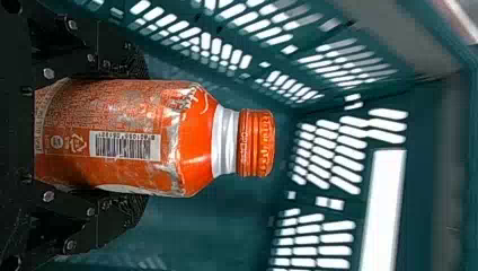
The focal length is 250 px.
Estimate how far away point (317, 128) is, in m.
0.364
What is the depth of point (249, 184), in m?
0.371
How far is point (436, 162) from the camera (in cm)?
22.2
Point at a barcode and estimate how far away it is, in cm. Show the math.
Position in the image: (124, 146)
Endpoints: (123, 159), (125, 133)
Span in pixels = √((125 - 123)² + (159 - 133)²) = 26 px
True span ≈ 1.3 cm
Distance from the camera = focal length · true span / span in pixels = 250 · 1.3 / 26 = 12.5 cm
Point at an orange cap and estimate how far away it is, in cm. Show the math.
Position in the image: (256, 142)
Endpoints: (255, 110), (255, 175)
Span in pixels = 175 - 110 = 65 px
True span ≈ 3.6 cm
Distance from the camera = focal length · true span / span in pixels = 250 · 3.6 / 65 = 13.8 cm
